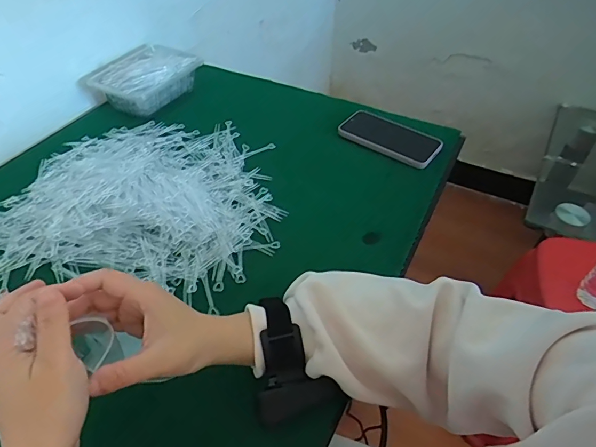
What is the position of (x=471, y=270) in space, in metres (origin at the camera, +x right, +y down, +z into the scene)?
(0.682, 0.183, 1.671)

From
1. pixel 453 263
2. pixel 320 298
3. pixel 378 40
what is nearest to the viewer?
pixel 320 298

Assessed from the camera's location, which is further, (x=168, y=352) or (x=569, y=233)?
(x=569, y=233)

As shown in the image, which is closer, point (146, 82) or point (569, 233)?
point (146, 82)

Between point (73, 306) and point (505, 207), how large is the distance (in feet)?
5.16

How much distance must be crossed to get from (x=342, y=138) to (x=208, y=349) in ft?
1.46

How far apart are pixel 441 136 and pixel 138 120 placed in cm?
51.2

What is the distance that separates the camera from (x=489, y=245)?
1638mm

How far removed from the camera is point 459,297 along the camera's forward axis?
1.301 feet

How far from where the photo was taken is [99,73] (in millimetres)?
734

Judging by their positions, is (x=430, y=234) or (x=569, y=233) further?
(x=430, y=234)

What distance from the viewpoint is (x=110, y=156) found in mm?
630

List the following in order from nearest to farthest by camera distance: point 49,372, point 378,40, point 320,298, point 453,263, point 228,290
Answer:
point 49,372
point 320,298
point 228,290
point 378,40
point 453,263

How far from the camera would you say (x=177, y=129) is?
707 millimetres

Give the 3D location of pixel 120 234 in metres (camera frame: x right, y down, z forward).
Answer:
(-0.221, 0.014, 0.530)

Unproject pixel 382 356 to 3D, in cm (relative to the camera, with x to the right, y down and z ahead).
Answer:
(7.6, 11.9, 38.2)

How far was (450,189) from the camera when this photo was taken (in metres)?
1.67

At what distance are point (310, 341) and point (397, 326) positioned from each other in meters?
0.08

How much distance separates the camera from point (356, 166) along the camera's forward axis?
2.156 ft

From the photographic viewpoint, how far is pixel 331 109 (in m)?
0.73

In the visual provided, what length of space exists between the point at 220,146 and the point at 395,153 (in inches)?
10.79

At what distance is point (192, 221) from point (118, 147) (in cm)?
22.4

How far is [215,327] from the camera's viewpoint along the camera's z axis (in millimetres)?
355
